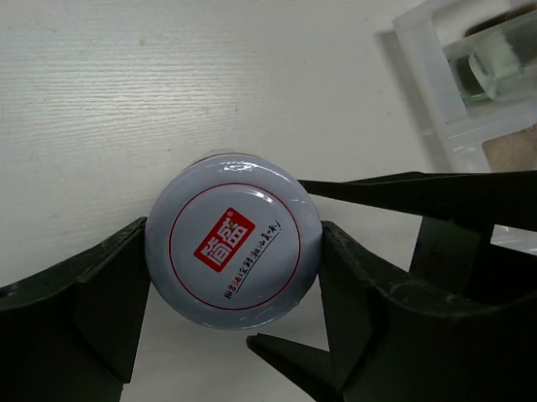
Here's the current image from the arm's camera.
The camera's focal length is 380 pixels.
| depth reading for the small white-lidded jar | 125 mm |
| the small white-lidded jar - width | 59 mm |
